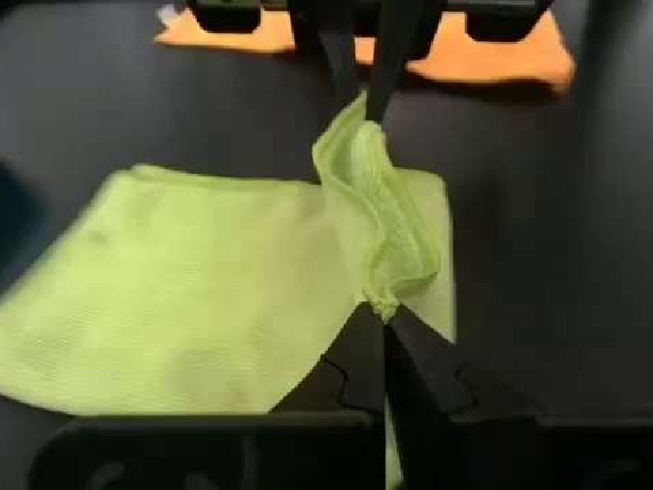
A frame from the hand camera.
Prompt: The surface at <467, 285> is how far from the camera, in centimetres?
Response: 21.2cm

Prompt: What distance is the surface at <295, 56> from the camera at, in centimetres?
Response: 38.5cm

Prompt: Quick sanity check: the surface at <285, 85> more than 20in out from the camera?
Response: no

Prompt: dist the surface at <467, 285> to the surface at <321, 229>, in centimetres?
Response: 8.1cm

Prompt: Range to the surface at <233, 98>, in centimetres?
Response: 35.4cm

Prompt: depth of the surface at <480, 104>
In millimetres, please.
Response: 307mm

